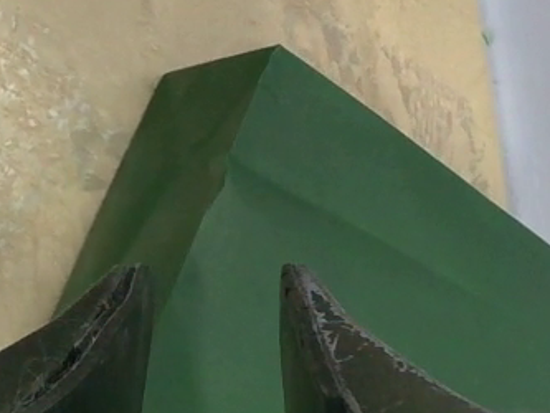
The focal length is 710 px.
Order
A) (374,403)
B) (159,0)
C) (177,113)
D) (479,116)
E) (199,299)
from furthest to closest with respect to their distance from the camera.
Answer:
(479,116) → (159,0) → (177,113) → (199,299) → (374,403)

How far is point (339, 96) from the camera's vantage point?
0.779 ft

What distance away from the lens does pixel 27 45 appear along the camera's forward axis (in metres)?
0.26

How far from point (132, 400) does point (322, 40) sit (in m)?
0.24

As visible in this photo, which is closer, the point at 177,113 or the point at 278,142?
the point at 278,142

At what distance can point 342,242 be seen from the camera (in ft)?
0.78

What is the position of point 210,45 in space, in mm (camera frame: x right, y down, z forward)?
(-28, -69, 302)

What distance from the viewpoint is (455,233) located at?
268 mm

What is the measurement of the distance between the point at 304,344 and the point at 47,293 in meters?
0.19

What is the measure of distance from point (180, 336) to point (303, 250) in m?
0.05

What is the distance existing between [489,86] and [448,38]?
4.4 cm

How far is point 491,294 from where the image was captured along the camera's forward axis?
0.916 feet

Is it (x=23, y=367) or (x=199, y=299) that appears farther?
(x=199, y=299)

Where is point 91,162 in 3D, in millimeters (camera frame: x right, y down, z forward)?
(-72, -17, 275)

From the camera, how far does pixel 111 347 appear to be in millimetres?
103

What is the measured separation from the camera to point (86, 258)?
0.865 ft

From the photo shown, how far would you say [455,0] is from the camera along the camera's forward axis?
15.31 inches

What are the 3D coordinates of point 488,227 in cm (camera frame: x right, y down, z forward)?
(8.2, 0.8, 28.0)

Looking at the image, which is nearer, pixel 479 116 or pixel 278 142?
pixel 278 142

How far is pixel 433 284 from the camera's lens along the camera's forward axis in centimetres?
26.1

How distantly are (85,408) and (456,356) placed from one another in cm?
20.3

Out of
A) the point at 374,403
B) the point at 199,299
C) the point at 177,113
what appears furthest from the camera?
the point at 177,113

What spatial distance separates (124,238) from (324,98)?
0.271ft
